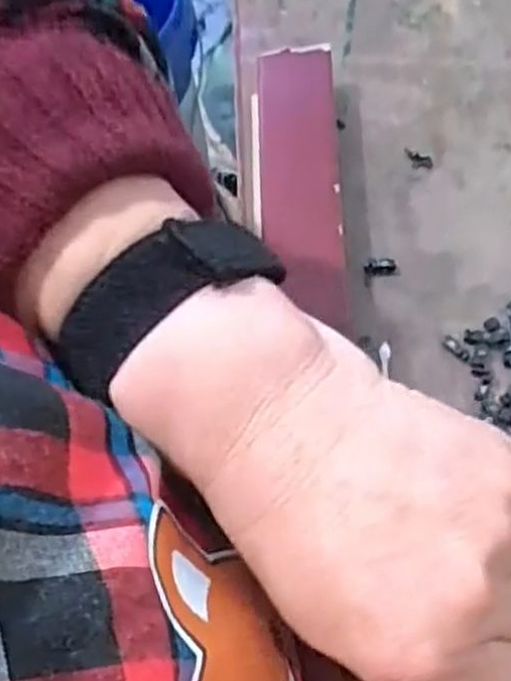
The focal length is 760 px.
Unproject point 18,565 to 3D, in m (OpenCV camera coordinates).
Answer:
(-0.048, 0.047, 0.159)

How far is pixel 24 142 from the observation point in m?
0.210

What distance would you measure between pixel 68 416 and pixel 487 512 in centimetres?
10.6

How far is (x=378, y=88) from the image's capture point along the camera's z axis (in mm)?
445

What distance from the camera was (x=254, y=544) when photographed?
0.660 ft

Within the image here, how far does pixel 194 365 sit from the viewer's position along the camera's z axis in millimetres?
204

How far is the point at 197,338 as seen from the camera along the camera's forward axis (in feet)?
0.670

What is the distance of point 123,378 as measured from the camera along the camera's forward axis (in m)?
0.208

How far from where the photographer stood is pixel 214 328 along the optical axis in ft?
0.670

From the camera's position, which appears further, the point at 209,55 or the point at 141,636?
the point at 209,55

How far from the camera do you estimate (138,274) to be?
21.1 cm

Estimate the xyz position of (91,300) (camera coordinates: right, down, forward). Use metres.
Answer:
(-0.042, -0.009, 0.214)

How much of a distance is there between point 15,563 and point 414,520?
0.093 meters

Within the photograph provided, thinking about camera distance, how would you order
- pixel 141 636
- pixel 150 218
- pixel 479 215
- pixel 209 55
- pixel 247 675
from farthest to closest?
pixel 209 55 → pixel 479 215 → pixel 150 218 → pixel 247 675 → pixel 141 636

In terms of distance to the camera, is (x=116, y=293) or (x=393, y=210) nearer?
(x=116, y=293)

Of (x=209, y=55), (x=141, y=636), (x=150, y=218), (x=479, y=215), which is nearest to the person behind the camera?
(x=141, y=636)

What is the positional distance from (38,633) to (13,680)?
1.0cm

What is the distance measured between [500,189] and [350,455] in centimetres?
25.7

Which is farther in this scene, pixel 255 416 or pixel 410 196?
pixel 410 196

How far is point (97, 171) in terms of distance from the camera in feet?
0.713

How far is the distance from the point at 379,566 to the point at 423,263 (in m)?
0.230

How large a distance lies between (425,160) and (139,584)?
0.310 m

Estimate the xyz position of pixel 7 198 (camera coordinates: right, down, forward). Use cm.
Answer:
(-6.1, -3.3, 21.1)
